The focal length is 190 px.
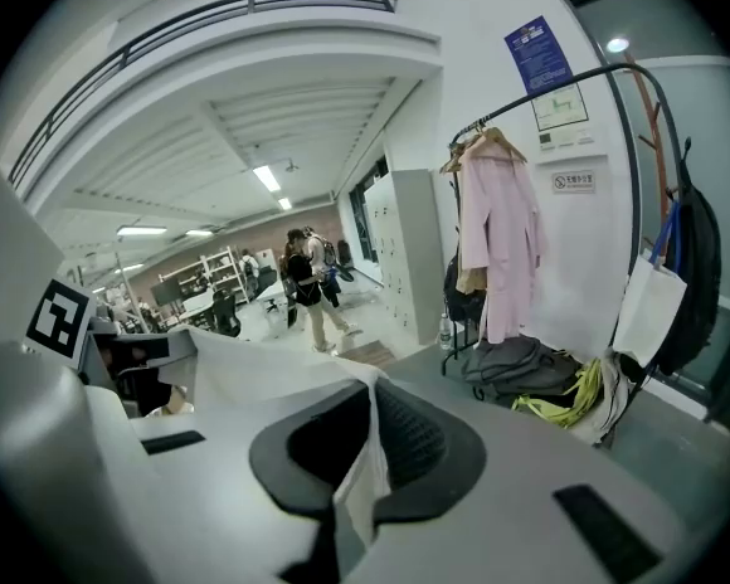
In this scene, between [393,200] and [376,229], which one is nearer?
[393,200]

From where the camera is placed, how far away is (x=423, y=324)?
6.724ft

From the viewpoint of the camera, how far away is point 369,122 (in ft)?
7.238

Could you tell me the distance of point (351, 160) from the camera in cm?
334.9

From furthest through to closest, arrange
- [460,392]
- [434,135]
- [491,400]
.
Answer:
[434,135], [460,392], [491,400]

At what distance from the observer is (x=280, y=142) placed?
2170 millimetres

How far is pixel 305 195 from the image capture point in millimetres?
4528

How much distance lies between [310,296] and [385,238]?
1133mm

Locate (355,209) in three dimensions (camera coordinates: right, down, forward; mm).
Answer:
(-260, -2167, 4744)

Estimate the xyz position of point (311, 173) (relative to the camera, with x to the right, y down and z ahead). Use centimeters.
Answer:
(-119.4, -259.1, 367.7)

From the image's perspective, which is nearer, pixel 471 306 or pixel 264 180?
pixel 471 306

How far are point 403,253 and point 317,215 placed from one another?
4.047 m

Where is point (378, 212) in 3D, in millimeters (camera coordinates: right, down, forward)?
(147, -916, 2066)

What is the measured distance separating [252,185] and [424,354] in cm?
415.6

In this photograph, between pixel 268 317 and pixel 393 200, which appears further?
pixel 268 317

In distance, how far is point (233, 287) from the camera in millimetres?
4792

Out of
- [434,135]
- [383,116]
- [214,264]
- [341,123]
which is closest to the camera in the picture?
[434,135]

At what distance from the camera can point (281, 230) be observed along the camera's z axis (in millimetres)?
4891

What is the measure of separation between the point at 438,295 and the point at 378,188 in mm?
1336

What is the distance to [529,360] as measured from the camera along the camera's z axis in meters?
0.693

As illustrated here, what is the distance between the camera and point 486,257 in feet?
2.255

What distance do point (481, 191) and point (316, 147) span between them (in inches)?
122.76

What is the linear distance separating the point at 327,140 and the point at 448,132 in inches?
84.04
